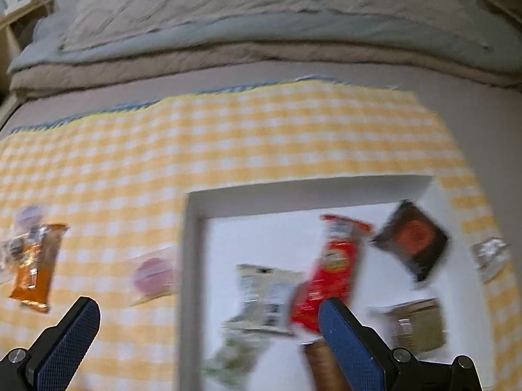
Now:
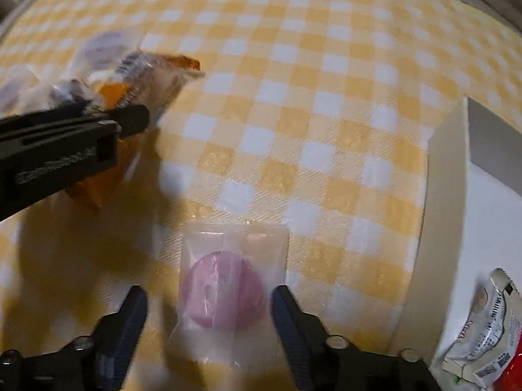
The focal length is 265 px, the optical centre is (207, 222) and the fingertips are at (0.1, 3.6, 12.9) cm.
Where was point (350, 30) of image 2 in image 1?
[153, 171]
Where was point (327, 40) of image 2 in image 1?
[140, 186]
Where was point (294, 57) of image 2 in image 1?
[123, 204]
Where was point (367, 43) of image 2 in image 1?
[162, 177]
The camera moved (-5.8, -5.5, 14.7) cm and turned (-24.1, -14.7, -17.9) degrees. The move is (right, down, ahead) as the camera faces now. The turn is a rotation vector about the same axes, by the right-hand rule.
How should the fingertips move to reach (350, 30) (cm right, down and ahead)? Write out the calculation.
Match in image 1: (153, 171)
Lens distortion: too large to triangulate
Depth by eye ≈ 15.5 cm
Right of the camera ≈ 12.2 cm
Down from the camera ≈ -16.5 cm
From the fingertips = (right, down, depth) - fingertips = (12.2, -16.5, 15.5) - (0.1, 3.6, 12.9) = (12.1, -20.1, 2.6) cm
Between the fingers? no
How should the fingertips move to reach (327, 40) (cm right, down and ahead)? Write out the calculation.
Match in image 1: (140, 186)
Lens distortion: too large to triangulate
Depth by eye ≈ 16.1 cm
Right of the camera ≈ 9.9 cm
Down from the camera ≈ -14.9 cm
From the fingertips = (right, down, depth) - fingertips = (9.9, -14.9, 16.1) - (0.1, 3.6, 12.9) = (9.8, -18.5, 3.2) cm
Between the fingers? no
